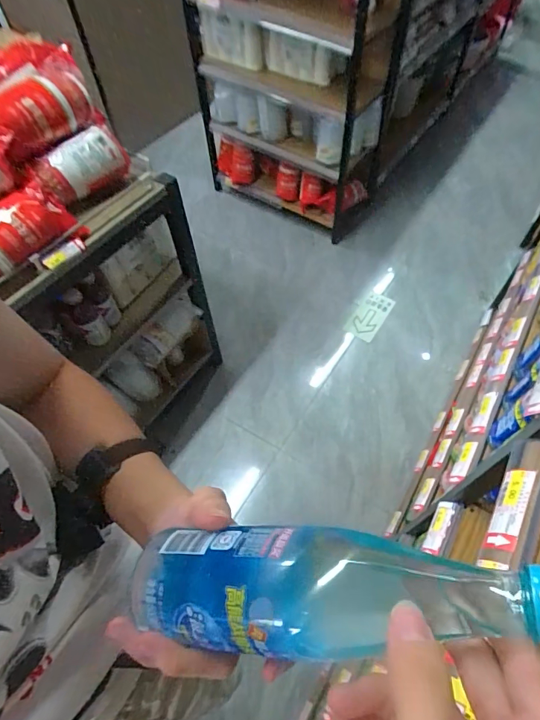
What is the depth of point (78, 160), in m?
0.862
